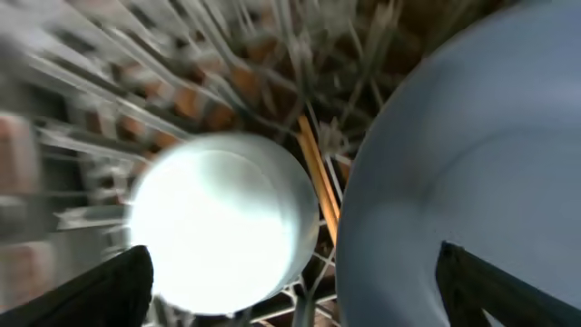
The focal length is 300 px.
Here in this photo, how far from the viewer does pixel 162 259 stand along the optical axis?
0.516 feet

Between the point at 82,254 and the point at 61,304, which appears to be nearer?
the point at 61,304

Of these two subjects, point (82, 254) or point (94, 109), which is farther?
point (94, 109)

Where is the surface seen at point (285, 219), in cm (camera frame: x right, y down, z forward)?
(-0.1, 3.0, 15.5)

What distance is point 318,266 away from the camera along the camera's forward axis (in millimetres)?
227

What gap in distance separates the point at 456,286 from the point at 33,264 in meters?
0.240

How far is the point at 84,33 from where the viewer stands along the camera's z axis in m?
0.237

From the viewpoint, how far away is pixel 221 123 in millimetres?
256

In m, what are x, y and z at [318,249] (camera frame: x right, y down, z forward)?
(0.023, 0.067, 0.226)

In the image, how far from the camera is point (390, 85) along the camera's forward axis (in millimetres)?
236

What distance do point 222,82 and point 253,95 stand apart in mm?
31

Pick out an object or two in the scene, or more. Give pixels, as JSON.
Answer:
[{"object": "large round blue plate", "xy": [472, 136]}]

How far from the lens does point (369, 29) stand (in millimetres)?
242

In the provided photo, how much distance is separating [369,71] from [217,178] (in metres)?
0.154

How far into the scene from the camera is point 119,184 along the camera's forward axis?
254mm

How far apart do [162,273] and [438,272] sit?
0.134m

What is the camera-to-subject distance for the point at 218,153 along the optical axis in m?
0.162

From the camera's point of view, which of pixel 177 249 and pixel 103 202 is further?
pixel 103 202
